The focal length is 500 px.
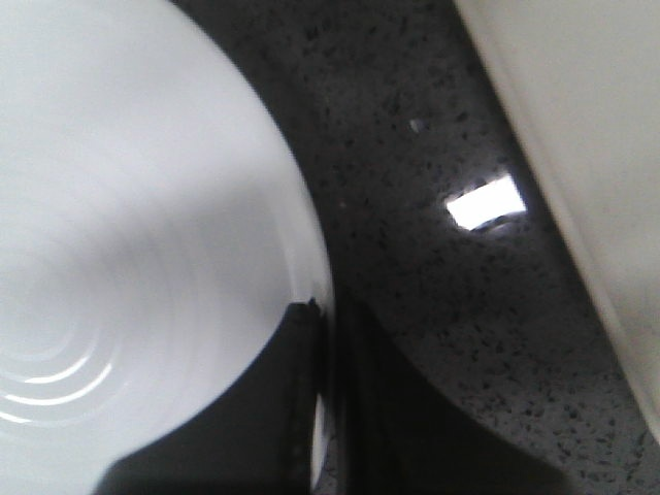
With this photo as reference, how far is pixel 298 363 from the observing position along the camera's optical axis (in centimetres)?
9.0

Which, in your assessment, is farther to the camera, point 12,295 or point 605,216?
point 12,295

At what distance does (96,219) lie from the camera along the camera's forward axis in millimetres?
133

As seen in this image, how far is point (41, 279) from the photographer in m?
0.14

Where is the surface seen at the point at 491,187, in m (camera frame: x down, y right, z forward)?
(-0.009, 0.037, 0.118)

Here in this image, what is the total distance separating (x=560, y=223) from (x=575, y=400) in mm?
45

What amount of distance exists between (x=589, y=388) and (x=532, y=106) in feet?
0.23

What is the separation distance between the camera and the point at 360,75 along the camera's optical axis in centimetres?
11.7

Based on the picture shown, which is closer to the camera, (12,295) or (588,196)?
(588,196)

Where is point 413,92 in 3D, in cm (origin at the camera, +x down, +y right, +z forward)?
(-3.0, 1.9, 11.6)

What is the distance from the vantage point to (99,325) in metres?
0.14

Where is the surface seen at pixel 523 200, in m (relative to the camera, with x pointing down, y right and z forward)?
(-0.006, 0.044, 0.117)

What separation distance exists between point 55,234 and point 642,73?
0.14 m

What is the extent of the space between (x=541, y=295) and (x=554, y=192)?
0.03m

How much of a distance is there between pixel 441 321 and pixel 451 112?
0.05 metres

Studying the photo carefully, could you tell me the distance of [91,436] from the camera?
145 millimetres

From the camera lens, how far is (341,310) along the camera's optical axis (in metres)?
0.12

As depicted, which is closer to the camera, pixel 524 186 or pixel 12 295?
pixel 524 186

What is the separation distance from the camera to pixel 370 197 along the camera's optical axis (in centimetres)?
12.2

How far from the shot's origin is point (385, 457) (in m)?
0.07

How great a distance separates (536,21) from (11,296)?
0.15 m
